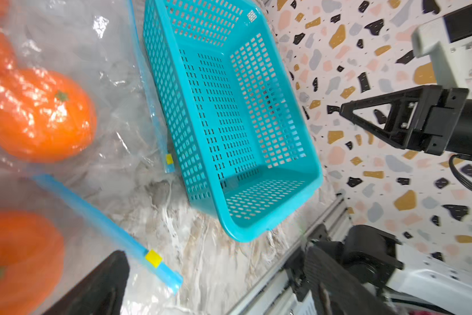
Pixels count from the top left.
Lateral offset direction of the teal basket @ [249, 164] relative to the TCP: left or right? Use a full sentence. Relative to the end effector, the teal basket @ [249, 164] falls on the right.
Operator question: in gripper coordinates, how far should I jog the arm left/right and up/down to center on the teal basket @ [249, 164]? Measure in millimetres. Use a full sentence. Aligning the claw with the teal basket @ [249, 164] in the gripper's frame takes 67 millimetres right and 115 millimetres down.
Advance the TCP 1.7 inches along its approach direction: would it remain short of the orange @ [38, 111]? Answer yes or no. Yes
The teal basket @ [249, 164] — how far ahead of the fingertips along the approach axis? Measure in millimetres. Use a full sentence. The fingertips would come level with the teal basket @ [249, 164] after a forward move of 276 millimetres.
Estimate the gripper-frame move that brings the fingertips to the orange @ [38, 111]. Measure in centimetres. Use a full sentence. The fingertips will meet the orange @ [38, 111] after a gripper-frame move of 13.1 centimetres left, 4.7 centimetres up and 7.7 centimetres forward.
